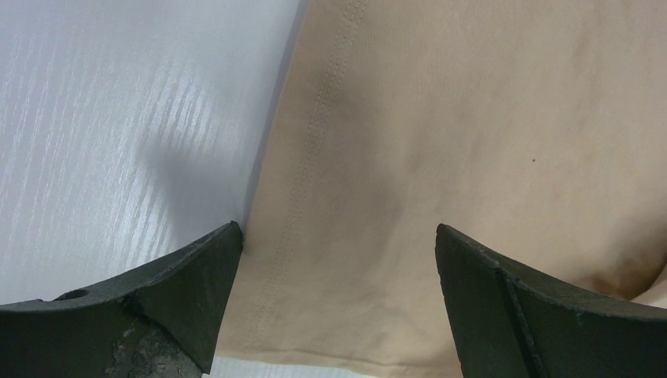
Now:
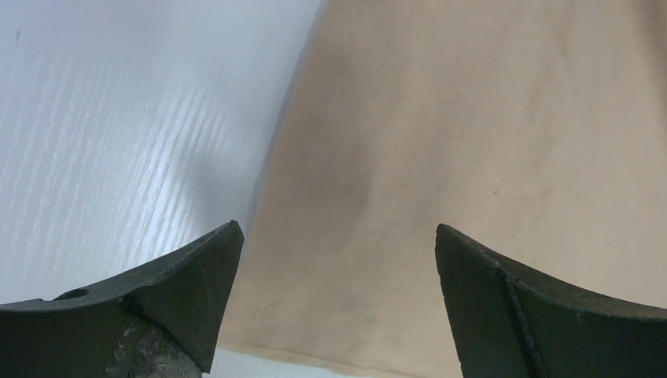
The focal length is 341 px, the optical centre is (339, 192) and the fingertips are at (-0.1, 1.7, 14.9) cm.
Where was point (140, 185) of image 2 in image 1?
[108, 170]
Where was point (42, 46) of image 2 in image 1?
out of view
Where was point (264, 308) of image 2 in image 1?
[270, 307]
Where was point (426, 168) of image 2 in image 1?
[457, 133]
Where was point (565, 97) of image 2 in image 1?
[617, 44]
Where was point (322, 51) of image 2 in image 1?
out of view
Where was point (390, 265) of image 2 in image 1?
[414, 249]
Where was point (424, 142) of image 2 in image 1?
[454, 101]
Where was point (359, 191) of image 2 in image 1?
[379, 163]
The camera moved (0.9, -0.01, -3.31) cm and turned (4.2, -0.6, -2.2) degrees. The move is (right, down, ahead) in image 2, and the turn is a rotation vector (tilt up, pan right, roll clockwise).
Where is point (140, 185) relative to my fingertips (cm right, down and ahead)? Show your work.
In image 1: (108, 170)
Lens distortion: small
Without the rotation = (108, 170) rotated by (-4.2, 0.6, 2.2) degrees = (114, 186)
Disparity in x = 114 - 140 = -26 px
Pixels from centre = 114 - 339 = -225 px
Depth = (focal length * move right - pixels from centre * move ahead) / disparity = (341 * 0.9 - (-225) * (-3.31)) / (-26) = (306.9 - 744.75) / (-26) = -437.85 / (-26) = 16.8 cm
Right of the camera = (x - centre x) * depth / focal length = (140 - 339) * 16.8 / 341 = -9.8 cm
Down from the camera = (y - centre y) * depth / focal length = (185 - 192) * 16.8 / 341 = -0.3 cm
From the fingertips = (right, down, depth) - fingertips = (-9.8, -0.3, 16.8) - (-0.1, 1.7, 14.9) = (-9.7, -2.0, 1.9) cm
If I closed now, would that point be between the fingertips? no
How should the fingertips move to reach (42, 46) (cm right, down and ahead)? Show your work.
In image 1: out of view, so can't triangulate
Depth ≈ 14.7 cm
Right of the camera ≈ -13.0 cm
Down from the camera ≈ -6.4 cm
From the fingertips = (right, down, depth) - fingertips = (-13.0, -6.4, 14.7) - (-0.1, 1.7, 14.9) = (-12.9, -8.1, -0.2) cm
If I closed now, would that point be between the fingertips? no
